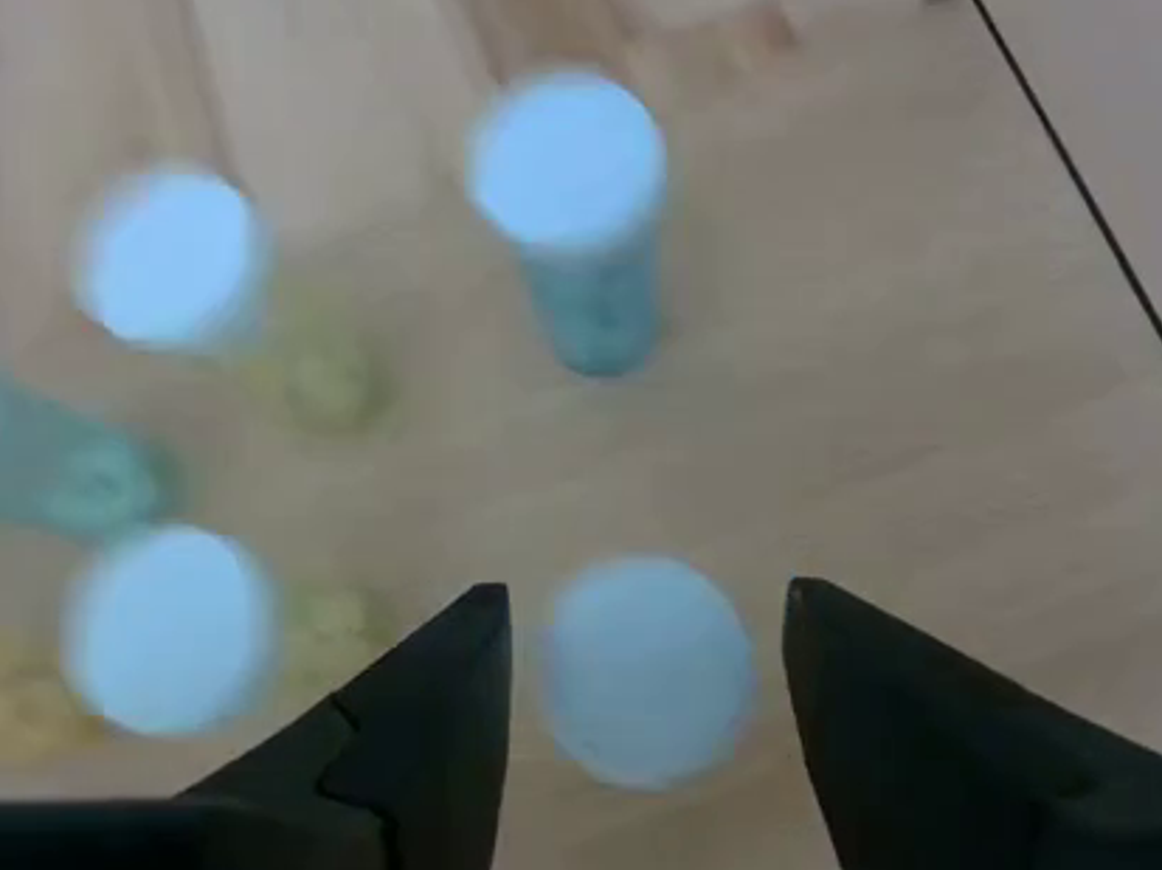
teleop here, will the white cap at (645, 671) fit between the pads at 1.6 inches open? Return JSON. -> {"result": true}
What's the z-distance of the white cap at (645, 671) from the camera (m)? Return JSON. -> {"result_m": 0.105}
